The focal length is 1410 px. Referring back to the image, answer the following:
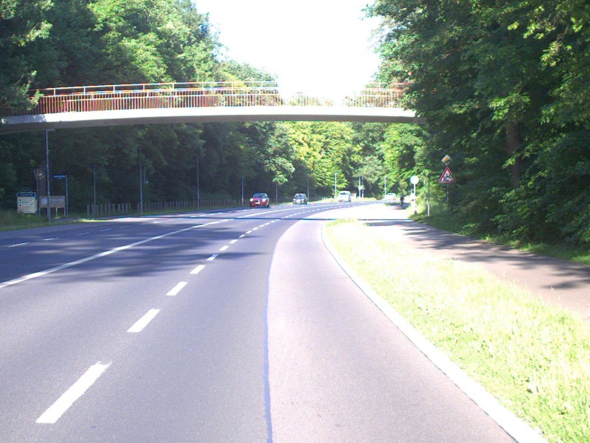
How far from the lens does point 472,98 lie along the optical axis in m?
42.6

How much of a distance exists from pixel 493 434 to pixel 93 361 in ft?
14.5

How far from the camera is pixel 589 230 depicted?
33.1 m

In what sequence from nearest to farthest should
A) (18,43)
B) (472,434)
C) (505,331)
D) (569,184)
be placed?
(472,434), (505,331), (569,184), (18,43)

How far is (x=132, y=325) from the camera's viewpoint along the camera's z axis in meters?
15.6

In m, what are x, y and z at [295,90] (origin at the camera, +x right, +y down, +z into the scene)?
(0.03, -6.98, 75.53)

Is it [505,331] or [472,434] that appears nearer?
[472,434]

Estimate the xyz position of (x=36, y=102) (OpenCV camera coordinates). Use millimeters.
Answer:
(-12497, -5717, 67643)

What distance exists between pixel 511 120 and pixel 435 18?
8825 mm

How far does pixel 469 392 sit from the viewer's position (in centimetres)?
1094

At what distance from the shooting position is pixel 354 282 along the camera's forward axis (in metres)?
24.1

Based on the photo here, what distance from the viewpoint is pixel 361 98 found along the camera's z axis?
236 feet

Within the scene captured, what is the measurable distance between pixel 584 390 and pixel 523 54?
24.1 metres

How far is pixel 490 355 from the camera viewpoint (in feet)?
42.9

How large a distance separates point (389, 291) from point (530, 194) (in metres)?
19.2

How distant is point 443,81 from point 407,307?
93.4 feet

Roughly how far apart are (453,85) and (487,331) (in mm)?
29738

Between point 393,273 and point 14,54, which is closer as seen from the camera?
point 393,273

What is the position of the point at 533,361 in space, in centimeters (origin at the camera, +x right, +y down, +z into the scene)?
(211, 123, 1255)

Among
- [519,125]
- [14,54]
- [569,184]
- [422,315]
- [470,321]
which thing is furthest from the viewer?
[14,54]

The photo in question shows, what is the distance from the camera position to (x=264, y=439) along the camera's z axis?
852 centimetres

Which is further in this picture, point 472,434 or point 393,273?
point 393,273

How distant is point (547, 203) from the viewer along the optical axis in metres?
38.7
